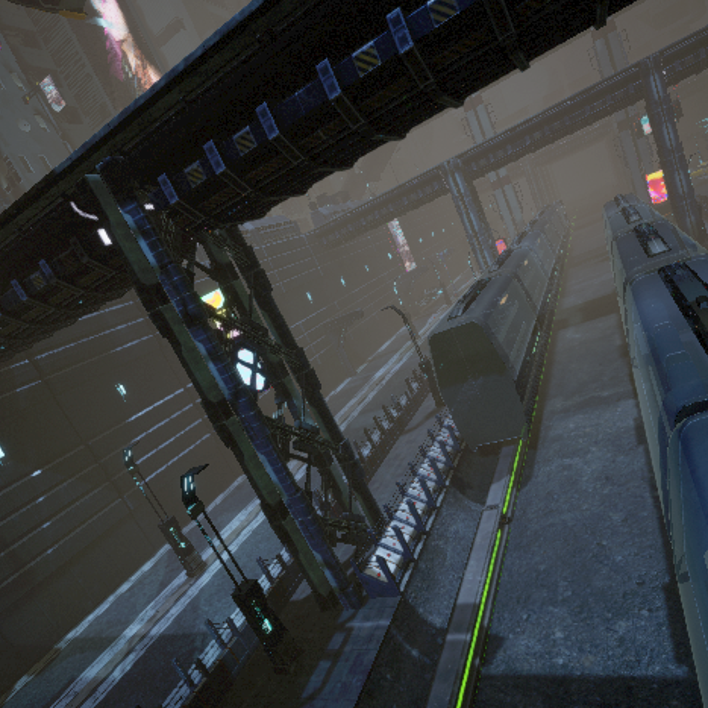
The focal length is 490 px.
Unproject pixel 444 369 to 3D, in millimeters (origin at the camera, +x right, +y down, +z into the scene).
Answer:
(3396, 594, 17474)

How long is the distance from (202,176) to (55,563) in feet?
57.1

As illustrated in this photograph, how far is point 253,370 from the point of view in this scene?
1227 cm

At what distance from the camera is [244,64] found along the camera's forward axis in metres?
9.30

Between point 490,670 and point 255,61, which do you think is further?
point 490,670

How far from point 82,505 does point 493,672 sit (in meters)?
18.0

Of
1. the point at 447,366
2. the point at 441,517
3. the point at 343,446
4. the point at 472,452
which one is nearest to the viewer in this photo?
the point at 343,446

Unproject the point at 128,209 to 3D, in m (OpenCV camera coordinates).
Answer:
(-4.65, -2.97, 10.92)

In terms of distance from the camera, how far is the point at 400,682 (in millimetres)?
10542

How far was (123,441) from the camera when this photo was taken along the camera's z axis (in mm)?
23417

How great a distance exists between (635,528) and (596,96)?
29.4 m

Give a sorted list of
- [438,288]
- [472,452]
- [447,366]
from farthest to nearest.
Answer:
1. [438,288]
2. [472,452]
3. [447,366]

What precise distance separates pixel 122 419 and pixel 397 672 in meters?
18.4

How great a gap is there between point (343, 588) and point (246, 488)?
565 inches

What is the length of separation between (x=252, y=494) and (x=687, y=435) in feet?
71.4

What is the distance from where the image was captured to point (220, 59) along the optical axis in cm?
880

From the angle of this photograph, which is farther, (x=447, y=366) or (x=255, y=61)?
(x=447, y=366)

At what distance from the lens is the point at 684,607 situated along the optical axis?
9361mm

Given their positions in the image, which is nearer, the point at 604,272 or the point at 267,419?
the point at 267,419

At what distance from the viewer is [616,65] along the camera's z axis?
48.1 meters

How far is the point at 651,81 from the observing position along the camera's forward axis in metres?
29.3

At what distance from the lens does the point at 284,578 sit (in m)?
14.6

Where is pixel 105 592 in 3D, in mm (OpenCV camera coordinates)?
(-10267, 10023, 20881)
